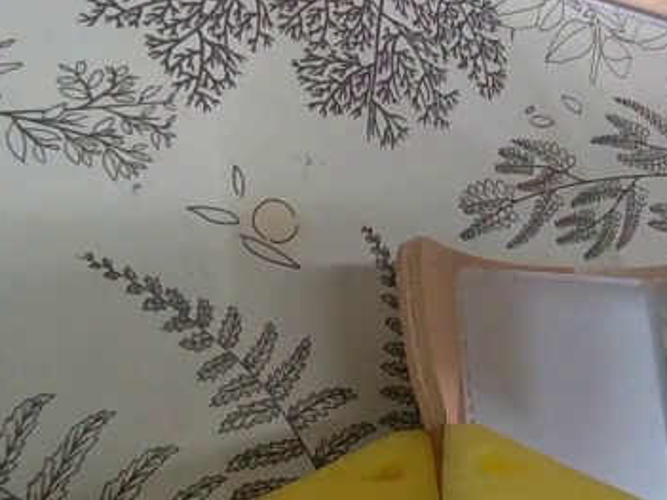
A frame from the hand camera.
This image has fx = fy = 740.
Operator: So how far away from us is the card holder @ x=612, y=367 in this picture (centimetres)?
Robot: Roughly 14.0 cm.
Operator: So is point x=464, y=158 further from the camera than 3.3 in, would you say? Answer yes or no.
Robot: yes
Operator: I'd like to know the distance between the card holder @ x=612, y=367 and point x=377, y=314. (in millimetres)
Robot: Looks like 51 mm.
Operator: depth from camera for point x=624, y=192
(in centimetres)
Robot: Point x=624, y=192 sits about 15.2 cm away.
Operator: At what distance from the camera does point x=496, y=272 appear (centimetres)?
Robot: 13.4 cm or so.
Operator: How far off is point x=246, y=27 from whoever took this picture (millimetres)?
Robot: It's about 124 mm away.
